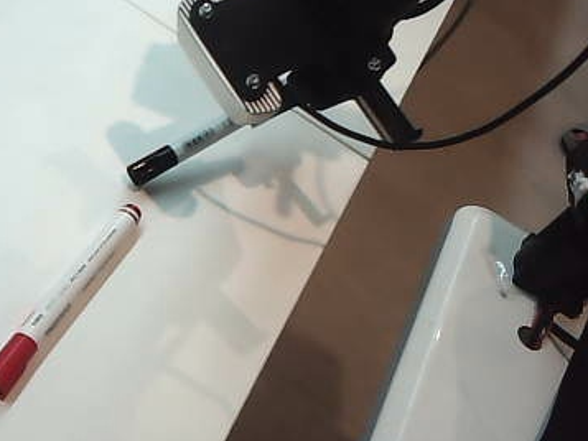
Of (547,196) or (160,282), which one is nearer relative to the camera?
(160,282)

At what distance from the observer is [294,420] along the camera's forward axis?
1.301 metres

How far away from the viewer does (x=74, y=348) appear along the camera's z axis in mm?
407

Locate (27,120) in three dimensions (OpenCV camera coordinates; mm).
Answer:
(-176, -66, 482)

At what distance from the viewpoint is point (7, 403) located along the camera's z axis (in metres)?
0.374

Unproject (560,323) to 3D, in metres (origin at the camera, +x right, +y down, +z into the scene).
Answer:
(0.201, 0.078, 0.586)

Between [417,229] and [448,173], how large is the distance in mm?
229

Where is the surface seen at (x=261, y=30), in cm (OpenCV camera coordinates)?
(-1.7, -9.9, 39.0)

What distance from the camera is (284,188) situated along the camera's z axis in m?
0.547

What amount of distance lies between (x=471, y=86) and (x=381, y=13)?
1768 mm

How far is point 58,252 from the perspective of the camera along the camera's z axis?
1.434 ft

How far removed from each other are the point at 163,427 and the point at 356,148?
0.292m

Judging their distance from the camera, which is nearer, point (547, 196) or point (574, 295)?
point (574, 295)

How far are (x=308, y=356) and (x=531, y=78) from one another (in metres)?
1.277

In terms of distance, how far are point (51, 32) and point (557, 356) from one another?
0.441 m

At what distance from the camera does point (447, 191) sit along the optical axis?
181.9cm

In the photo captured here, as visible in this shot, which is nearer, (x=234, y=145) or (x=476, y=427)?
(x=476, y=427)

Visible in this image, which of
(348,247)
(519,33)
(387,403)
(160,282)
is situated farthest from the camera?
(519,33)

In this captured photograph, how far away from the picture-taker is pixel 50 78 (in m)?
0.511

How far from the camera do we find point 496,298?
1.896 ft

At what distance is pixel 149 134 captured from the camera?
1.709 ft

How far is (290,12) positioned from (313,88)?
4.3 centimetres

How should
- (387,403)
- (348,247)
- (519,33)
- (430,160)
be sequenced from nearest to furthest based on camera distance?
(387,403), (348,247), (430,160), (519,33)
